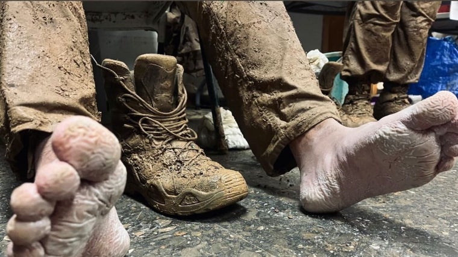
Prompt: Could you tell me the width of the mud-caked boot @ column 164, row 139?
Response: 12.2 cm

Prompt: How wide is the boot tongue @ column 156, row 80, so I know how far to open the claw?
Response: 7.0 cm

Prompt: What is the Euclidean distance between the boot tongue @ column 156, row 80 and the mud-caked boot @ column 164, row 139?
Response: 10.1 cm

